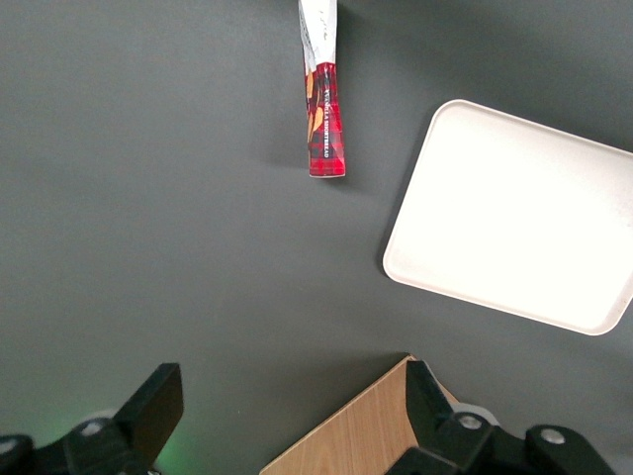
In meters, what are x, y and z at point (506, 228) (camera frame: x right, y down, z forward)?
(0.272, -0.021, 0.554)

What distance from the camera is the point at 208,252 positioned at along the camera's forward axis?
1.892ft

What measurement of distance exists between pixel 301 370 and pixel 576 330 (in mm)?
440

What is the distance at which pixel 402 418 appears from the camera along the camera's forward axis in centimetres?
51.6

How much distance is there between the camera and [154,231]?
569 millimetres

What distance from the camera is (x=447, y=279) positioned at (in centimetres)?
57.9

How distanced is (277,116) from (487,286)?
1.301ft

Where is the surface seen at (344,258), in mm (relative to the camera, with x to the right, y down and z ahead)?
(38, 24, 575)

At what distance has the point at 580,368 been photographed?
2.023ft

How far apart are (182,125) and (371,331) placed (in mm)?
413

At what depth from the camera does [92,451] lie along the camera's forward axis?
0.09 m

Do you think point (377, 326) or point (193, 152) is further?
point (377, 326)

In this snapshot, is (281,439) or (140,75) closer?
(140,75)

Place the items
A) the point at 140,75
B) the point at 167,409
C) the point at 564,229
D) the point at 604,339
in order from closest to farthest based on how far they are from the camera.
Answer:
the point at 167,409 → the point at 140,75 → the point at 564,229 → the point at 604,339

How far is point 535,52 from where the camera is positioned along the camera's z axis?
0.49 meters

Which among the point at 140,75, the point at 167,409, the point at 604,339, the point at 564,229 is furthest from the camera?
the point at 604,339

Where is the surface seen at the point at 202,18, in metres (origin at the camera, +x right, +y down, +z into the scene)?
(-0.150, -0.288, 0.489)

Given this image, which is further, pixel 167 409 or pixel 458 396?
pixel 458 396

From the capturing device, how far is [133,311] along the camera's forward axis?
1.991 feet

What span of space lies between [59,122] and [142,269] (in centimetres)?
23.4

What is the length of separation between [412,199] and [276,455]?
0.51 metres

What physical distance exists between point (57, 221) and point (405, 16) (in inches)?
22.31

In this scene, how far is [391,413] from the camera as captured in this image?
0.54 meters
